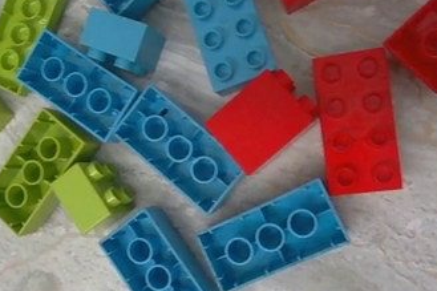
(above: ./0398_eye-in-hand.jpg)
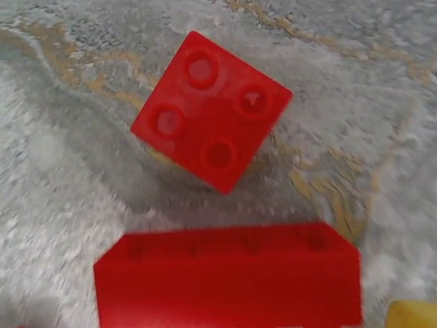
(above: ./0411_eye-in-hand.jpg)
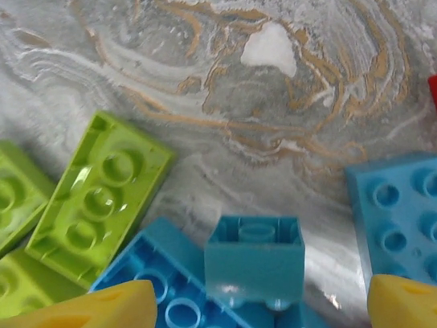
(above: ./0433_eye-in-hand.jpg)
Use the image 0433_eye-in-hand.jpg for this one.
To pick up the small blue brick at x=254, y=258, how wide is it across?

That'd be about 0.031 metres.

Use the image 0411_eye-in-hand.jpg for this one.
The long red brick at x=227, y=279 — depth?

It's about 0.096 metres away.

